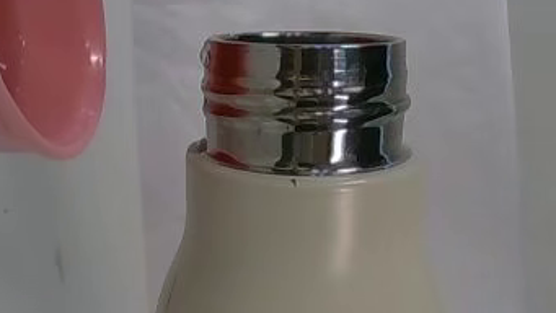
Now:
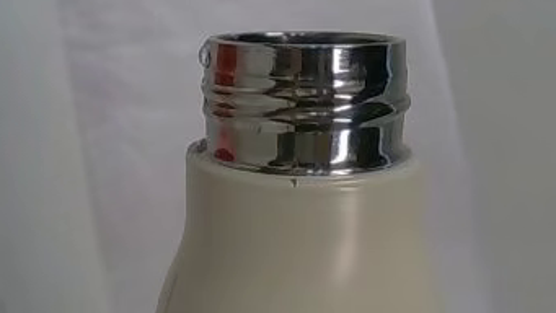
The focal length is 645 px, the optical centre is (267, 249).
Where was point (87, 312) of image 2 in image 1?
[129, 273]
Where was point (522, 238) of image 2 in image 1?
[549, 248]
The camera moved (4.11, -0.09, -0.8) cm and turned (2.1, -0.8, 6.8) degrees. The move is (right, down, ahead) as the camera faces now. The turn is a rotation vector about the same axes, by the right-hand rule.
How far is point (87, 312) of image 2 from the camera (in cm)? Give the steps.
In image 1: (129, 273)
Lens distortion: small
Without the rotation = (129, 273) rotated by (-2.1, 0.8, -6.8) degrees = (143, 312)
Disparity in x = 143 - 87 = 56 px
Pixels from centre = 143 - 267 = -124 px
Depth = (focal length × move right - pixels from centre × move ahead) / disparity = (645 × 4.11 - (-124) × (-0.8)) / 56 = (2650.95 - 99.2) / 56 = 2551.75 / 56 = 45.6 cm
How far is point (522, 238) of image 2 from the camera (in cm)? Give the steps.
In image 1: (549, 248)
Lens distortion: small
Without the rotation = (549, 248) rotated by (-2.1, 0.8, -6.8) degrees = (559, 238)
Disparity in x = 559 - 522 = 37 px
Pixels from centre = 559 - 267 = 292 px
Depth = (focal length × move right - pixels from centre × move ahead) / disparity = (645 × 4.11 - 292 × (-0.8)) / 37 = (2650.95 - (-233.6)) / 37 = 2884.55 / 37 = 78.0 cm
